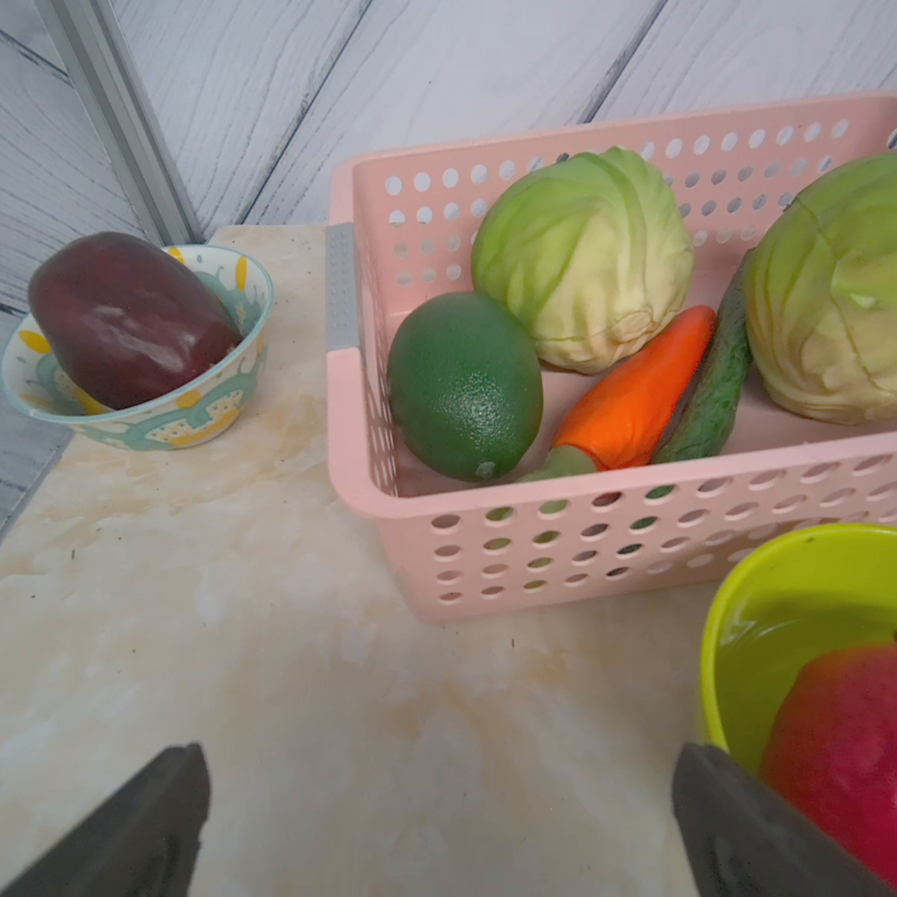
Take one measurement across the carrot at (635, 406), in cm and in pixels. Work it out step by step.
Physical size ≈ 3.2 cm
Endpoints: (599, 382), (665, 427)
Size in the image = √((665 - 599)² + (427 - 382)²) = 80 px
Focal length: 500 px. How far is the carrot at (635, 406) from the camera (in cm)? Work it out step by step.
Distance = focal length · physical size / size in the image = 500 · 3.2 / 80 = 20.0 cm
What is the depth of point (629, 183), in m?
0.203
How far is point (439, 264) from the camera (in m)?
0.283
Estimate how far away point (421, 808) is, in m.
0.152
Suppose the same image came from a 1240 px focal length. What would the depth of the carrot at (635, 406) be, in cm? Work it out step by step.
Distance = focal length · physical size / size in the image = 1240 · 3.2 / 80 = 49.6 cm
